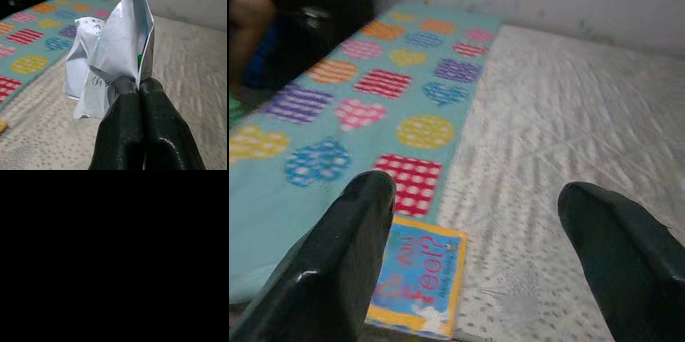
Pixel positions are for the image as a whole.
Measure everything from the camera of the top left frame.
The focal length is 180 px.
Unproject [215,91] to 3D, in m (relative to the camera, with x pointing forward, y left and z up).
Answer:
(0.684, -0.413, -0.028)

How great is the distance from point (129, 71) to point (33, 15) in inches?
44.60

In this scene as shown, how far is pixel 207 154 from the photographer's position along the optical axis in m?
0.48

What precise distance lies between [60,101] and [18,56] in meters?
0.33

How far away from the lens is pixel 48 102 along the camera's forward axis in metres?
0.57

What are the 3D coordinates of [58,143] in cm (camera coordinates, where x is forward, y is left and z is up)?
(47.1, 14.3, -15.2)

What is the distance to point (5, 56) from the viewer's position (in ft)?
2.43

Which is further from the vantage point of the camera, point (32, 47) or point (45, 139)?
point (32, 47)

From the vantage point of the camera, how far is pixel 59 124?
20.20 inches

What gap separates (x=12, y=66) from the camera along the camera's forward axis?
2.267 ft

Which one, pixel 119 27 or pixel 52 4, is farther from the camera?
pixel 52 4

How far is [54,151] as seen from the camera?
1.487 ft

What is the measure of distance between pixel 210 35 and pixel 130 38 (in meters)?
1.23

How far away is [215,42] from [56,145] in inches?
41.57

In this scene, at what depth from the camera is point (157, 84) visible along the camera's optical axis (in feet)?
0.30

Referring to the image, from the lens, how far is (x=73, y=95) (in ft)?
0.46

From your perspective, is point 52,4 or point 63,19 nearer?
point 63,19
